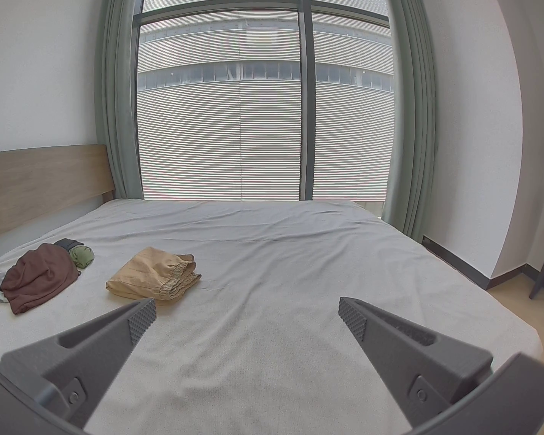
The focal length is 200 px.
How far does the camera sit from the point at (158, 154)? ~139.2 centimeters
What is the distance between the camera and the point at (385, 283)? ~57.3 centimeters
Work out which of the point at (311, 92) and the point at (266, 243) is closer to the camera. the point at (266, 243)
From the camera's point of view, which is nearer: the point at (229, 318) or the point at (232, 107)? the point at (229, 318)
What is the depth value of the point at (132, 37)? ~99.6 centimeters
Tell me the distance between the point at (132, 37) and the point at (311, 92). ~159.9 centimeters
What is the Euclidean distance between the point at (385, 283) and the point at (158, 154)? ~168.0 centimeters
